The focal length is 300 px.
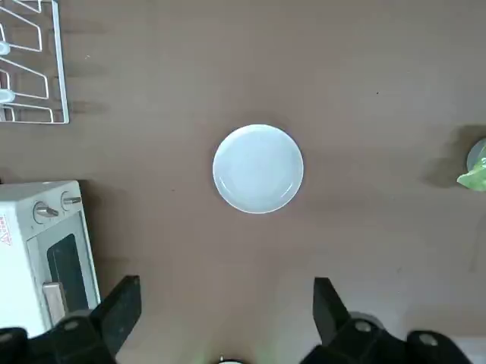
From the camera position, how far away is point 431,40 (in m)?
0.57

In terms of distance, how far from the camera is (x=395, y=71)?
0.58 metres

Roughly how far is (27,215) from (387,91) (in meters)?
0.68

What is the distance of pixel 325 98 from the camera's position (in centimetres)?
59.2

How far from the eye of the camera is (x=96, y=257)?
661mm

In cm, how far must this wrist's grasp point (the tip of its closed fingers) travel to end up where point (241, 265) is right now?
52.6

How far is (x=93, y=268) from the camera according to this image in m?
0.64

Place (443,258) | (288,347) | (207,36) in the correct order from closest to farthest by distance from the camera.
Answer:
(207,36) < (443,258) < (288,347)

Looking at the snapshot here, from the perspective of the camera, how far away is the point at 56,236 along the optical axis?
1.706ft

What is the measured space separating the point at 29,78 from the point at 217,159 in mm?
408

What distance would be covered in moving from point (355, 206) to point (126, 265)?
0.53 meters

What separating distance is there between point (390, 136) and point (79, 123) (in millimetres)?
643

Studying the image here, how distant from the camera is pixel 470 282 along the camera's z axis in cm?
67.6

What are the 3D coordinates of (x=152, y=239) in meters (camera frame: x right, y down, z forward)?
(-0.204, 0.120, 0.654)

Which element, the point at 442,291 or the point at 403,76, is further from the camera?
the point at 442,291

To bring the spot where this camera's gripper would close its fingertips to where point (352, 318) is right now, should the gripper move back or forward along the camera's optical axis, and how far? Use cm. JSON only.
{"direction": "back", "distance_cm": 5.4}

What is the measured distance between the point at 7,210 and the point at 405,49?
0.74m

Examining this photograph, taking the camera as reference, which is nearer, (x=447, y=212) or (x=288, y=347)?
(x=447, y=212)

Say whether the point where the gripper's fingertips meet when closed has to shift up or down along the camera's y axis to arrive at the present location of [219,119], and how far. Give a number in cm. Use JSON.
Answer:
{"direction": "up", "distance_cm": 18.7}

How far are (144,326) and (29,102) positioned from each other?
1.814 ft

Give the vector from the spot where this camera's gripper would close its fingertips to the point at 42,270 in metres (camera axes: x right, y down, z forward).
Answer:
(-0.321, 0.087, 0.320)

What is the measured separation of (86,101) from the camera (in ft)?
1.94

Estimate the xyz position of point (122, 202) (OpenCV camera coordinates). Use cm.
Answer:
(-26.3, 3.6, 63.6)

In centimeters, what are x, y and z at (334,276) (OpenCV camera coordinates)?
(20.7, 20.7, 67.3)

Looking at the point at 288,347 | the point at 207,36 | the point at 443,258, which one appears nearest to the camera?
the point at 207,36

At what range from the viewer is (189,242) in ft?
2.15

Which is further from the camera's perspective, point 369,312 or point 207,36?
point 369,312
